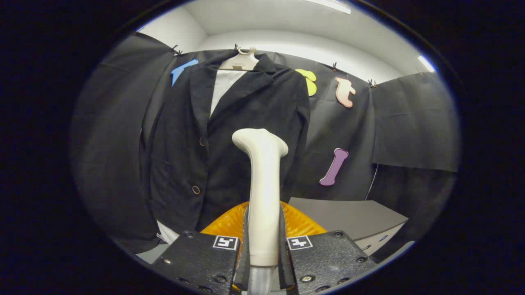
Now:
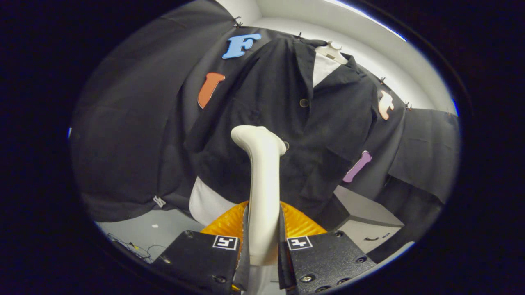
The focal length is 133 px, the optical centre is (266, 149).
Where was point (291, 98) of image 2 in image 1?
[190, 138]
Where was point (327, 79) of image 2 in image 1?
[222, 101]
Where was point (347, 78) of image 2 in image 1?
[250, 87]
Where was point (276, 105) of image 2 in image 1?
[178, 152]
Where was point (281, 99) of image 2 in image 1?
[181, 144]
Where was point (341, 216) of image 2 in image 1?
hidden
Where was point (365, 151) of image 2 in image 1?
[337, 149]
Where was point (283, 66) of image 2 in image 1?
[180, 106]
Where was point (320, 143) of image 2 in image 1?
[226, 179]
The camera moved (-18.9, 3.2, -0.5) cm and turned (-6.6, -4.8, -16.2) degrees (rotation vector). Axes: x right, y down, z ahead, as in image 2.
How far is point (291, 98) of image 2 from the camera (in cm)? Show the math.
In image 1: (190, 138)
Lens distortion: too large to triangulate
Depth by eye ≈ 26.8 cm
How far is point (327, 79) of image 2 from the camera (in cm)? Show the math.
In image 1: (222, 101)
Lens distortion: too large to triangulate
Depth by eye ≈ 26.1 cm
